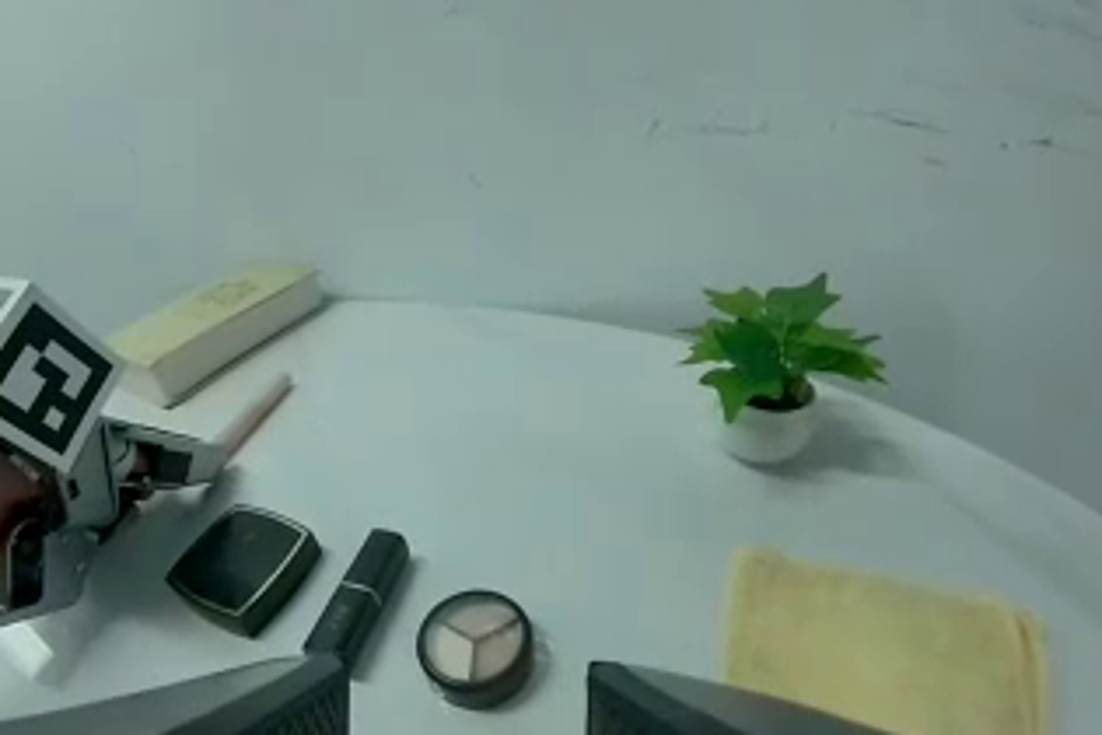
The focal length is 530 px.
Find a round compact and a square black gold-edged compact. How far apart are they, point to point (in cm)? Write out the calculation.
Round compact: pixel (470, 642), depth: about 21.6 cm
Square black gold-edged compact: pixel (246, 561), depth: about 26.2 cm
Gap in the image plane: about 12.1 cm
Depth gap = 26.2 - 21.6 = 4.6 cm
Straight-line distance = sqrt(gap in the image plane^2 + depth gap^2) = sqrt(12.1^2 + 4.6^2) = 12.9 cm
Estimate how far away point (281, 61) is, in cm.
45.1
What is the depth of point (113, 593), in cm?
27.4
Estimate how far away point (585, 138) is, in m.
0.395
